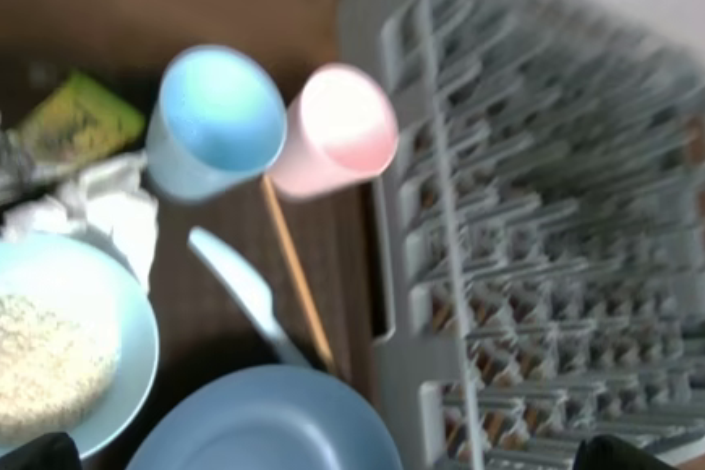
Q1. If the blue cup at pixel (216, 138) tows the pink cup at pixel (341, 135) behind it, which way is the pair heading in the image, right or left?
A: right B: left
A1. B

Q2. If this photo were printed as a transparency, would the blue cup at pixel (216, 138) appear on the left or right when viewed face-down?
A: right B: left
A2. A

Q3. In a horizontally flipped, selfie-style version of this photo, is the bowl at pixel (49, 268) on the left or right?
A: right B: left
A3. A

